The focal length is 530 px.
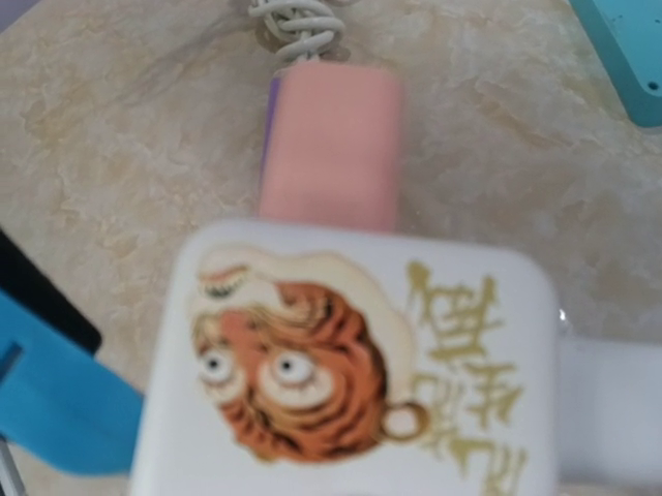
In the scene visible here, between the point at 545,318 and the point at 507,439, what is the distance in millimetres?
19

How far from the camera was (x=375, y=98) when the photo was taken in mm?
104

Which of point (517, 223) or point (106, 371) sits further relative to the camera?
point (517, 223)

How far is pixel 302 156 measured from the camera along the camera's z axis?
97 mm

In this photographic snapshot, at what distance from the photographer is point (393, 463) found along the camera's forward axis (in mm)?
65

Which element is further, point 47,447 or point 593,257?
point 593,257

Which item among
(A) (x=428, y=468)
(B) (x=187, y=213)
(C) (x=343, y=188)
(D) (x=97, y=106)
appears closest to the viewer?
(A) (x=428, y=468)

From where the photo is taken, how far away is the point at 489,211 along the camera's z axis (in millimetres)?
288

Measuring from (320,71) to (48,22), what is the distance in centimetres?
53.5

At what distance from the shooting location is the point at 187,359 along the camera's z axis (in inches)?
2.68

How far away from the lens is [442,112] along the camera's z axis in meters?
0.32

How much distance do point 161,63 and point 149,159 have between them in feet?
0.33

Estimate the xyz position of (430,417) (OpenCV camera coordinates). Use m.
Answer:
(0.014, 0.023, 0.068)

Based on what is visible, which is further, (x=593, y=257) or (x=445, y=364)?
(x=593, y=257)

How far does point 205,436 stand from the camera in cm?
6.5

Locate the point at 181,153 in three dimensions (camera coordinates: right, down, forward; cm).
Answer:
(-10.2, -6.7, 36.3)

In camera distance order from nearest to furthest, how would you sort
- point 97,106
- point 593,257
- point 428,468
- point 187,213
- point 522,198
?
point 428,468, point 593,257, point 522,198, point 187,213, point 97,106

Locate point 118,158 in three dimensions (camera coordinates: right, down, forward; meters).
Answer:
(-0.156, -0.067, 0.378)

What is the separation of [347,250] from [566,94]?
0.961 ft

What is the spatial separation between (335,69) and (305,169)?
2.5 centimetres

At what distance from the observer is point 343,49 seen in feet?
1.21

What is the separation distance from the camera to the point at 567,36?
12.85 inches

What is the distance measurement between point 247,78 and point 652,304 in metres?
0.30
